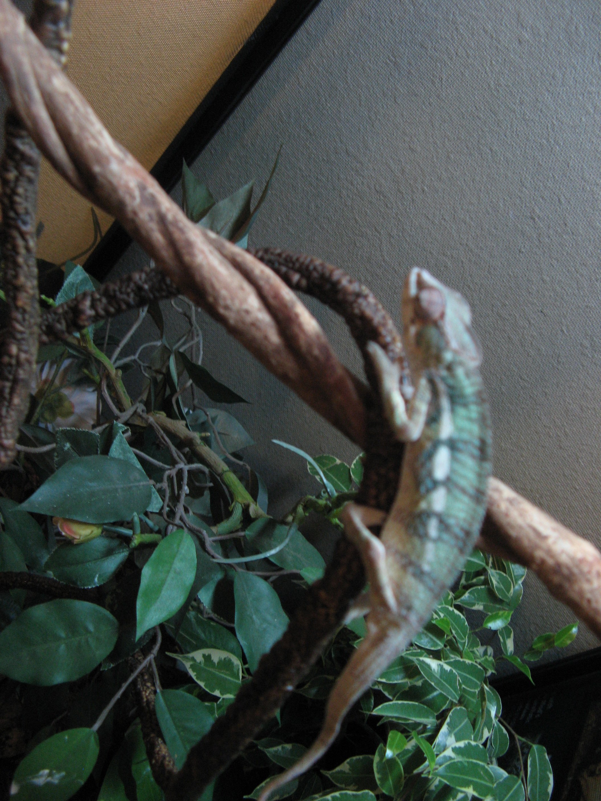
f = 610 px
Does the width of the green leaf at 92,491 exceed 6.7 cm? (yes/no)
No
